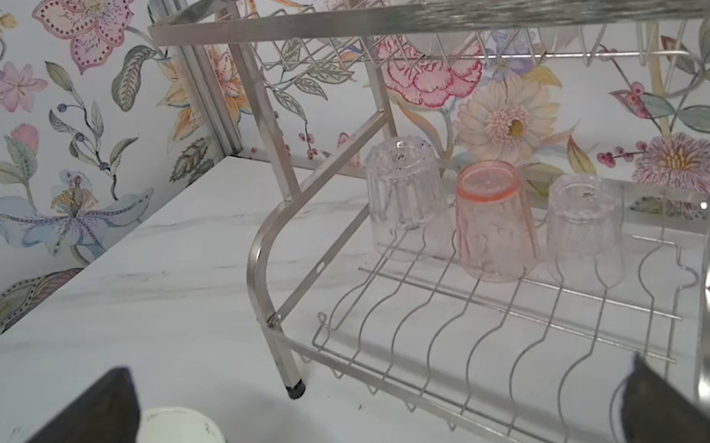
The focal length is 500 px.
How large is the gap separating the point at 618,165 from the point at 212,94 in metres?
0.668

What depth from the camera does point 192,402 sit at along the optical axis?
0.518m

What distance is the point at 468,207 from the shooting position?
421 millimetres

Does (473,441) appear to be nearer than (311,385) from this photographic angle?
Yes

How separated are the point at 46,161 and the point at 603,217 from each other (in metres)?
0.728

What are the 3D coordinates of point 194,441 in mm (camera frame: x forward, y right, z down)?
(385, -111, 137)

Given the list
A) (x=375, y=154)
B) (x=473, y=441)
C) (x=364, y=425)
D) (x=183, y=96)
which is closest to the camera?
(x=473, y=441)

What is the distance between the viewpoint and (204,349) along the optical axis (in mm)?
565

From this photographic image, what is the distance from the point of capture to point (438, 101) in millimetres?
641

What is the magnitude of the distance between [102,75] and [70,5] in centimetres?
10.6

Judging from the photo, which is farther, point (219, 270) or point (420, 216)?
point (219, 270)

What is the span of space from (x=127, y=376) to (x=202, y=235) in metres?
0.650

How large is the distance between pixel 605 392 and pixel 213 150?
2.466 feet

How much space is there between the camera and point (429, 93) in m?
0.642

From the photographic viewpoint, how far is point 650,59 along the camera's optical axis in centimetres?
47.1

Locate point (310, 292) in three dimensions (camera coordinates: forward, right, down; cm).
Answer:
(58.3, -4.9, 6.7)

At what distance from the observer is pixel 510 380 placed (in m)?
0.438

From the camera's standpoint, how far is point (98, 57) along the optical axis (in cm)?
74.3

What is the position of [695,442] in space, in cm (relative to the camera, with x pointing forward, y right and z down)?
(8.0, 5.1, 3.0)

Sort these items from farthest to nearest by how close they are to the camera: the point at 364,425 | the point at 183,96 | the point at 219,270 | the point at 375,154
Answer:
the point at 183,96
the point at 219,270
the point at 375,154
the point at 364,425

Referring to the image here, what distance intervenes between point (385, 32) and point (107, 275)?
0.639 m

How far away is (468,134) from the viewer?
644 millimetres

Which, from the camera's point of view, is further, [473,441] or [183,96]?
[183,96]
